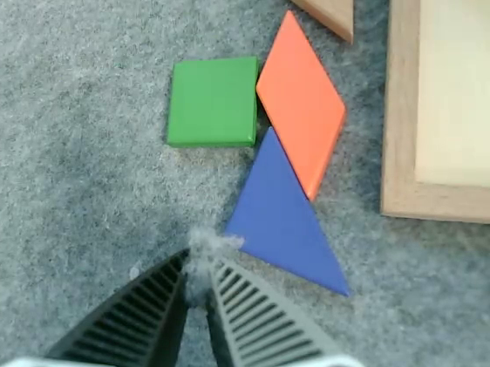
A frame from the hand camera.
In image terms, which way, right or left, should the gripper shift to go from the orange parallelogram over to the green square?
left
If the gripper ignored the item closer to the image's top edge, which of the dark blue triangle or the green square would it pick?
the dark blue triangle
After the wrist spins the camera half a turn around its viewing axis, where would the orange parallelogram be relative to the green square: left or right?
left
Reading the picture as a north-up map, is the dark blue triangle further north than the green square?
no
